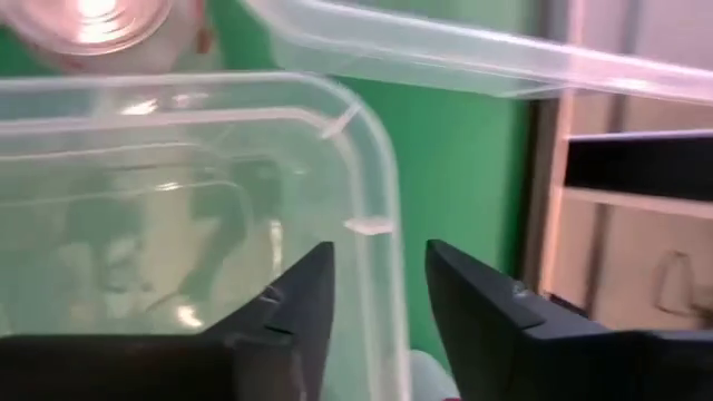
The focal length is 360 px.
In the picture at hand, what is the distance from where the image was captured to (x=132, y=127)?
0.696 feet

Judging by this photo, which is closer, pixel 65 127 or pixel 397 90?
pixel 65 127

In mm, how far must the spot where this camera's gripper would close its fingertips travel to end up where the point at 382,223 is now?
167

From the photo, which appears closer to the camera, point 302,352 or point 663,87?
point 302,352

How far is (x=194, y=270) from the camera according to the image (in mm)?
238

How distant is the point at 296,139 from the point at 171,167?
0.081 meters

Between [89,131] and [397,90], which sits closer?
[89,131]

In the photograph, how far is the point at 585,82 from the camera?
0.134 metres

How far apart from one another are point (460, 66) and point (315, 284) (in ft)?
0.296

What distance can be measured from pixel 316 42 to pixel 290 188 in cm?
15.0

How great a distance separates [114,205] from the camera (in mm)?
221

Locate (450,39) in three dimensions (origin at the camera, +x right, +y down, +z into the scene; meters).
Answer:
(0.031, -0.052, 0.115)

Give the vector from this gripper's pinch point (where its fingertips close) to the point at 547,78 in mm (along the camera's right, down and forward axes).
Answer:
(60, -63, 21)

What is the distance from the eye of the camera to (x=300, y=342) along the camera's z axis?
61 mm

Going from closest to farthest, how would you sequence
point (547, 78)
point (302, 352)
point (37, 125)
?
point (302, 352), point (547, 78), point (37, 125)

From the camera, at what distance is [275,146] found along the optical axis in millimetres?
240

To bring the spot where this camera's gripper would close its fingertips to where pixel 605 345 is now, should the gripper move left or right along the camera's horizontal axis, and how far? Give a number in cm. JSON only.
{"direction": "right", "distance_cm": 1.8}

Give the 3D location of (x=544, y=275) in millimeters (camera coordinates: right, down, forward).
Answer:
(162, 64, 304)

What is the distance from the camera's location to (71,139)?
0.208m

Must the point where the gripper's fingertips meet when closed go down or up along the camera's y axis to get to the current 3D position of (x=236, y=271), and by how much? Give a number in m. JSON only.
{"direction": "down", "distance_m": 0.030}

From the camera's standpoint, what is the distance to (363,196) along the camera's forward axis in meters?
0.267

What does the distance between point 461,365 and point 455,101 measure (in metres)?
0.240

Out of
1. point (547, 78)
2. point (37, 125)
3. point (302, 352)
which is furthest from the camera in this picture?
point (37, 125)

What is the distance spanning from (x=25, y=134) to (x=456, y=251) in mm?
248

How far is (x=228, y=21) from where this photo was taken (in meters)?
0.233

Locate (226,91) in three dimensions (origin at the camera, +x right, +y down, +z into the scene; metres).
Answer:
(-0.080, -0.068, 0.225)

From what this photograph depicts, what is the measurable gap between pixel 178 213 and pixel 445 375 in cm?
21.7
